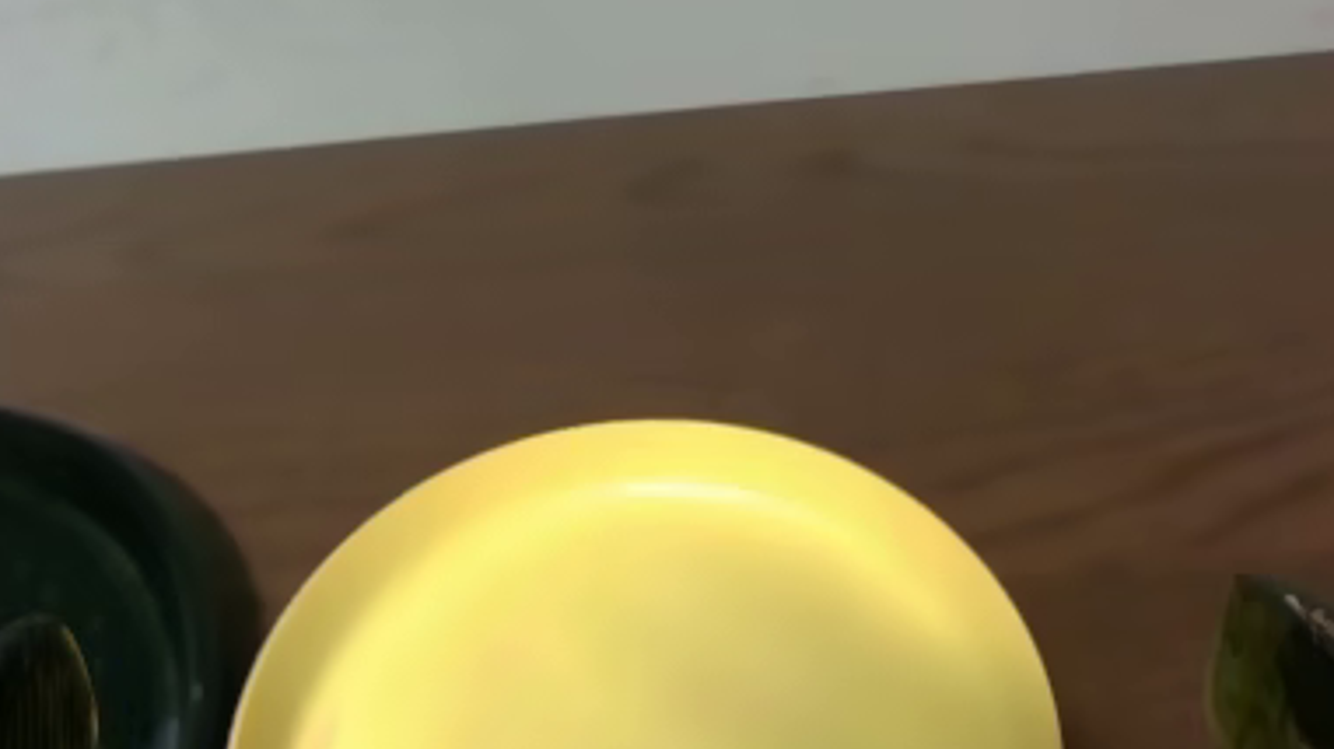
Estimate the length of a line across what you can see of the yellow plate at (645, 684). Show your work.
Actual size ≈ 18.9 cm
Opposite edges: (257, 665), (1041, 665)
Size in the image = 1041 - 257 = 784 px
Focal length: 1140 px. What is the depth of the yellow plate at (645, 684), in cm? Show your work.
Depth = focal length × actual size / size in the image = 1140 × 18.9 / 784 = 27.5 cm
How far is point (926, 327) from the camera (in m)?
0.429
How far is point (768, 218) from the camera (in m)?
0.511
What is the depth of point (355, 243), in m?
0.526
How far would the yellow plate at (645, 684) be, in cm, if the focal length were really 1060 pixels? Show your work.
Depth = focal length × actual size / size in the image = 1060 × 18.9 / 784 = 25.6 cm
